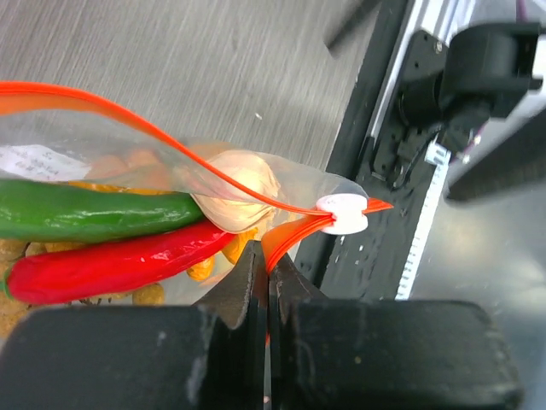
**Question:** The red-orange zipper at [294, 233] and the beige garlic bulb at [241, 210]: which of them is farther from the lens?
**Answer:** The beige garlic bulb

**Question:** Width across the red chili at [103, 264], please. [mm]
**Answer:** About 27 millimeters

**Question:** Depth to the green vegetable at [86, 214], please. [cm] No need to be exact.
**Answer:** About 18 centimeters

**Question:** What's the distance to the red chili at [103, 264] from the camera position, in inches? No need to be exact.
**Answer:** About 7 inches

